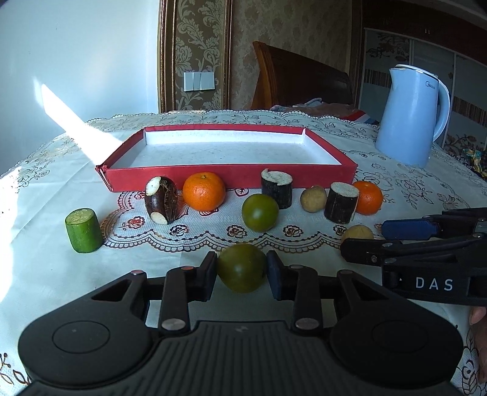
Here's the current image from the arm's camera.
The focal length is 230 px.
Operator: The light blue kettle or the green fruit at (x=259, y=208), farther from camera?
Robot: the light blue kettle
Operator: Is the orange fruit at (x=203, y=190)'s width under 18 mm?
Robot: no
Operator: What's the minimum gripper opening that fits around the green fruit at (x=259, y=208)? Use millimetres.
Robot: about 32 mm
Operator: Give the 3D distance separating the green fruit at (x=259, y=208) and the light blue kettle at (x=410, y=127). Use millimetres.
Robot: about 446 mm
